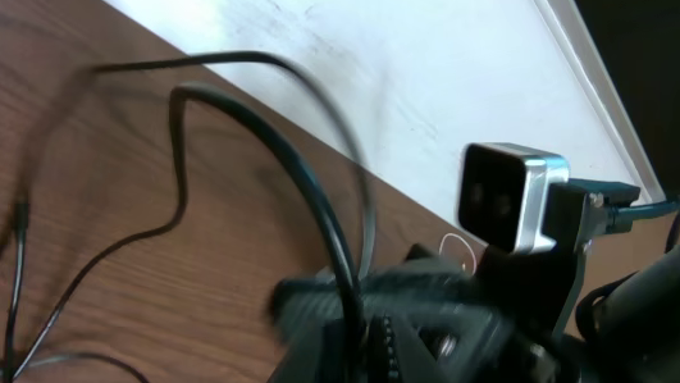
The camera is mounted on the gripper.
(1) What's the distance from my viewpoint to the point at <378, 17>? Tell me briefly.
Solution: Relative to the camera, the point at <378, 17> sits at a depth of 17.6 inches.
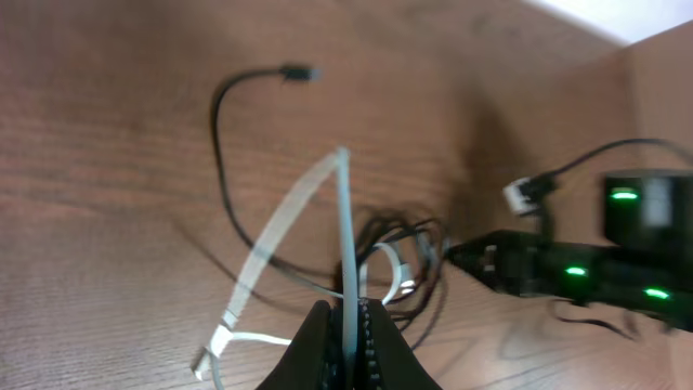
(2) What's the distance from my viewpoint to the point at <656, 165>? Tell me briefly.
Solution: Relative to the camera, the point at <656, 165> sits at a depth of 31.0 inches.
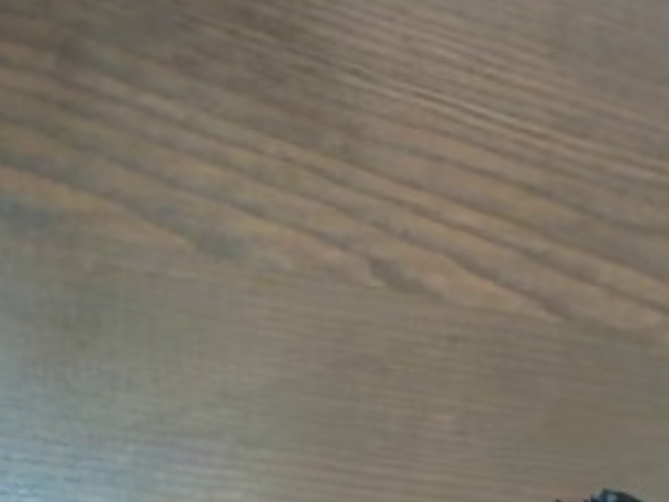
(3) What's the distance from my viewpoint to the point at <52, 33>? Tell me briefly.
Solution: Relative to the camera, the point at <52, 33> sits at a depth of 12.0 inches.
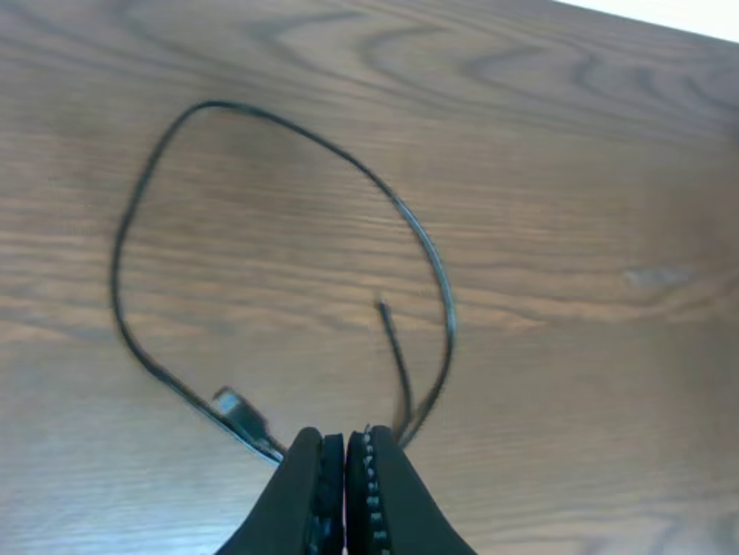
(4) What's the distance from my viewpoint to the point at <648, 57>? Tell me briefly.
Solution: Relative to the camera, the point at <648, 57> sits at a depth of 23.1 inches.
